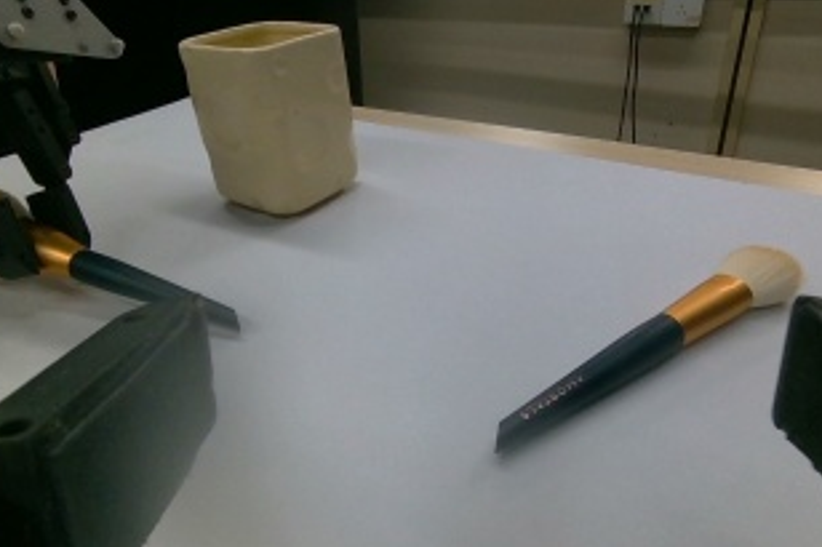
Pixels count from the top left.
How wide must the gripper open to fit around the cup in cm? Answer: 9.6
